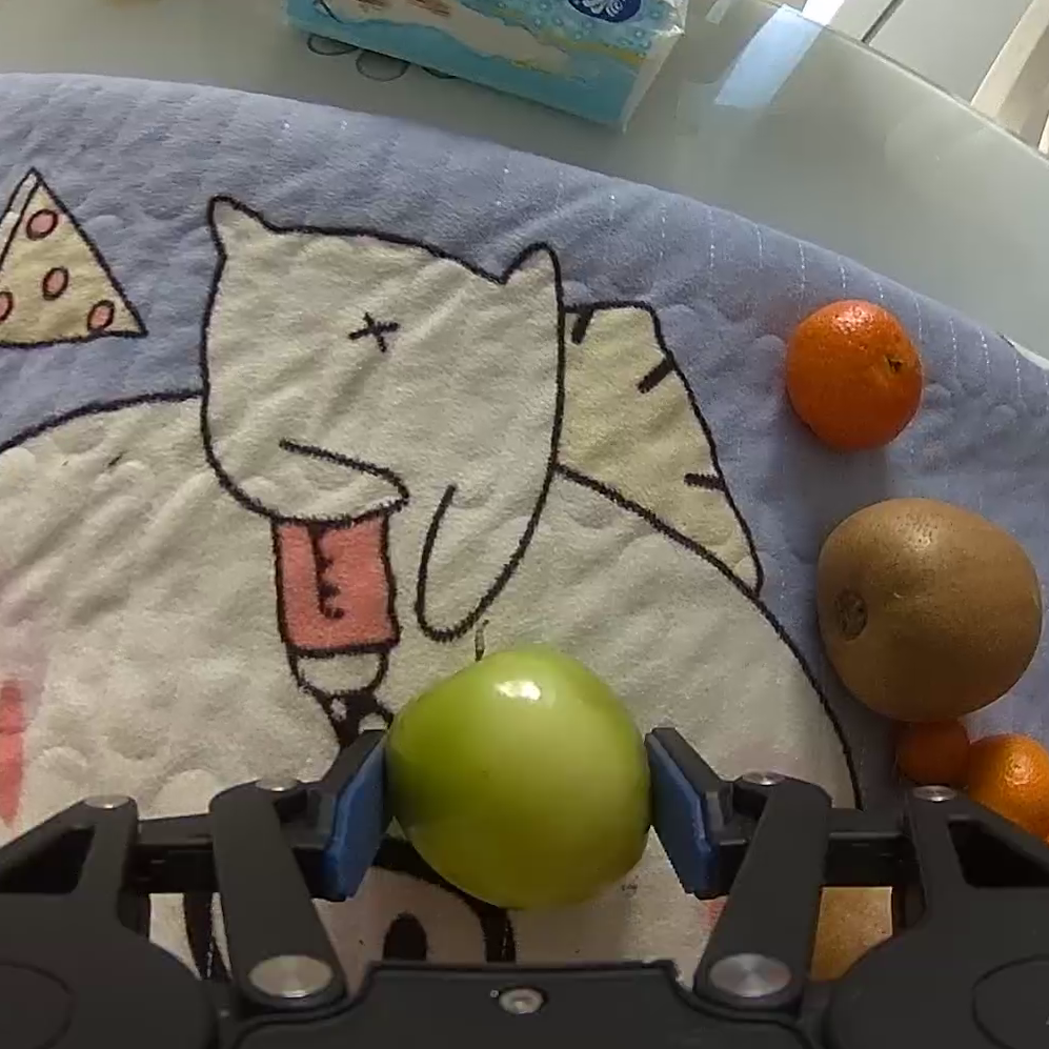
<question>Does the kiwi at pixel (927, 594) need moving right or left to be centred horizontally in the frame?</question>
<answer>left</answer>
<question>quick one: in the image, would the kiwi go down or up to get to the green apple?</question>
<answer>down</answer>
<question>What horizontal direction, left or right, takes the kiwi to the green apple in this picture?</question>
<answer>left</answer>
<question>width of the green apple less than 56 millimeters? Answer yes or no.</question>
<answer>yes</answer>
